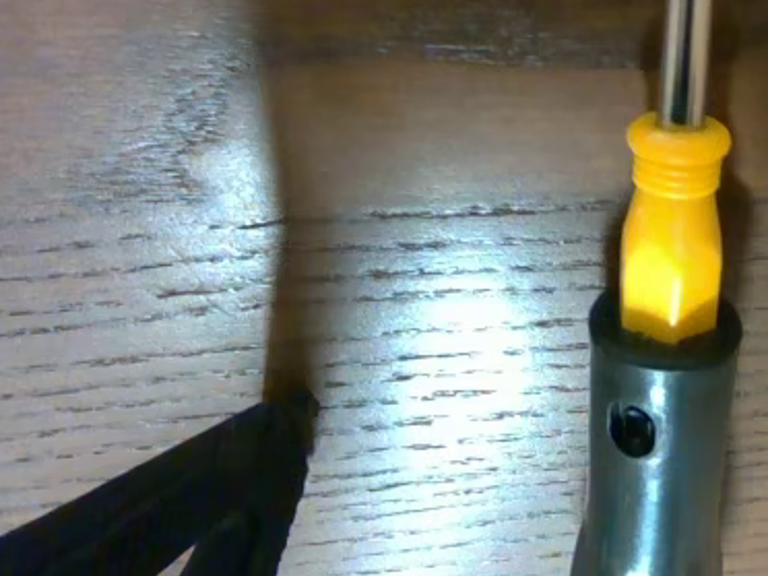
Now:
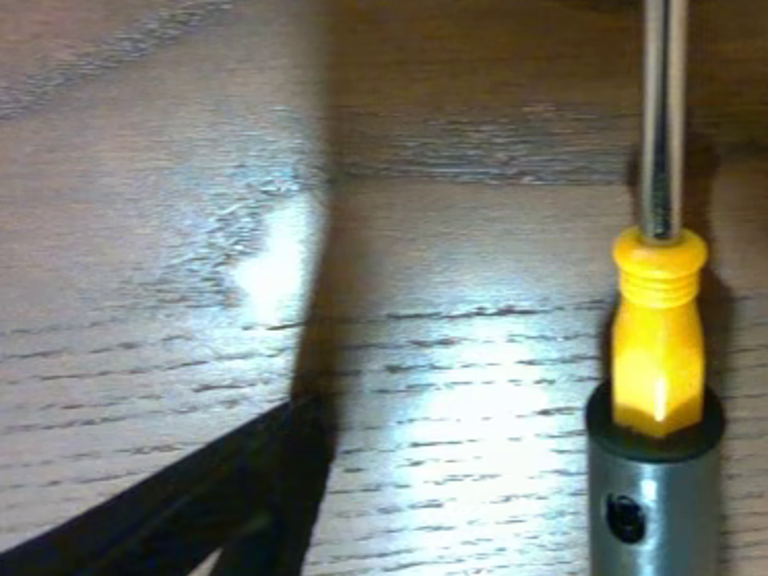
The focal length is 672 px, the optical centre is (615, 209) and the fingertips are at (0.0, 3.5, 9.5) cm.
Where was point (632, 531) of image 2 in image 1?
[640, 444]
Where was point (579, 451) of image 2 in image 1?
[578, 365]
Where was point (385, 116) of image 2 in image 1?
out of view
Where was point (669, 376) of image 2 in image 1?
[685, 276]
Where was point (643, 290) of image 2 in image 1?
[660, 179]
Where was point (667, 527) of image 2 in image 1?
[677, 439]
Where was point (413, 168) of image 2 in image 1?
[402, 43]
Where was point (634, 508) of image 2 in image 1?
[643, 420]
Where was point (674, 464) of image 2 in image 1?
[687, 371]
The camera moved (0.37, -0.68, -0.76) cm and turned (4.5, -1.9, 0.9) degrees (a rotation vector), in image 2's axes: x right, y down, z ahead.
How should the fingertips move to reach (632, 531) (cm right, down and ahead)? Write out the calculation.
Same point in image 1: (640, 444)
Lens distortion: small
With the camera's turn undone = (640, 444) rotated by (-4.5, 1.9, -0.9) degrees = (668, 505)
Disparity in x = 668 - 632 = 36 px
Pixels from centre = 668 - 615 = 53 px
Depth = (focal length * move right - pixels from centre * move ahead) / disparity = (672 * 0.37 - 53 * (-0.76)) / 36 = (248.64 - (-40.28)) / 36 = 288.92 / 36 = 8.0 cm
Right of the camera = (x - centre x) * depth / focal length = (632 - 615) * 8.0 / 672 = 0.2 cm
Down from the camera = (y - centre y) * depth / focal length = (531 - 209) * 8.0 / 672 = 3.8 cm
Offset = (right, down, depth) - fingertips = (0.2, 3.8, 8.0) - (0.0, 3.5, 9.5) = (0.2, 0.3, -1.5) cm
If I closed now, would that point be between the fingertips? yes
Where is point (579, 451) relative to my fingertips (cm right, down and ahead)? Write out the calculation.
Same point in image 1: (578, 365)
Lens distortion: small
With the camera's turn undone = (578, 365) rotated by (-4.5, 1.9, -0.9) degrees = (603, 422)
Disparity in y = 422 - 451 = -29 px
Pixels from centre = 422 - 209 = 213 px
Depth = (focal length * move down - pixels from centre * move ahead) / disparity = (672 * (-0.68) - 213 * (-0.76)) / (-29) = (-456.96 - (-161.88)) / (-29) = -295.08 / (-29) = 10.2 cm
Right of the camera = (x - centre x) * depth / focal length = (579 - 615) * 10.2 / 672 = -0.5 cm
Down from the camera = (y - centre y) * depth / focal length = (451 - 209) * 10.2 / 672 = 3.7 cm
Offset = (right, down, depth) - fingertips = (-0.5, 3.7, 10.2) - (0.0, 3.5, 9.5) = (-0.5, 0.2, 0.7) cm
If I closed now, would that point be between the fingertips? maybe
